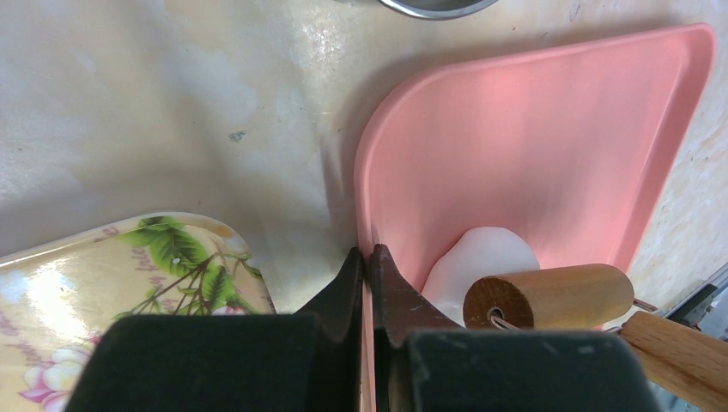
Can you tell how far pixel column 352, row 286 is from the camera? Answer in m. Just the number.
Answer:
0.101
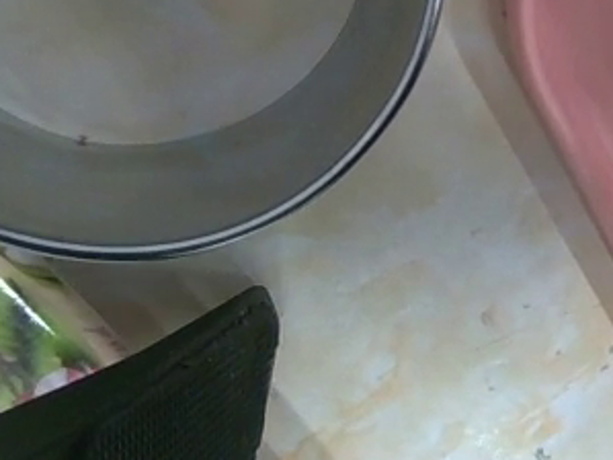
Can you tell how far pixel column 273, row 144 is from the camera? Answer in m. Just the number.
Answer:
0.136
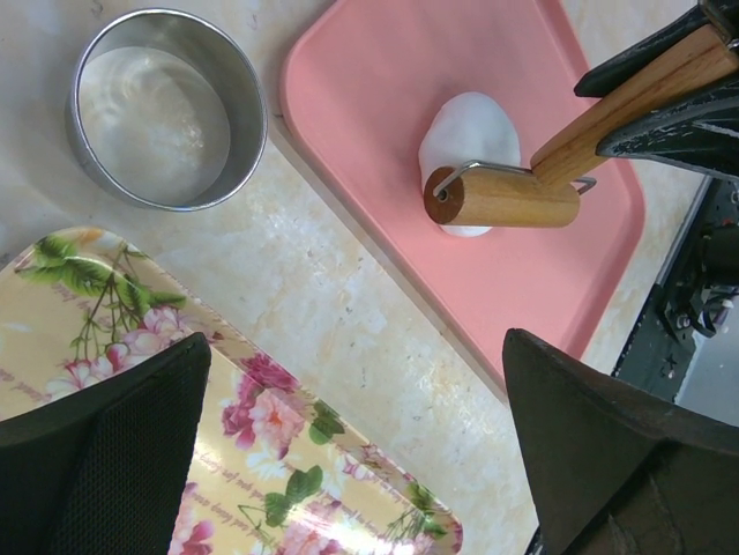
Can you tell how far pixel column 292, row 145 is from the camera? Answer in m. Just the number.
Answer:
0.243
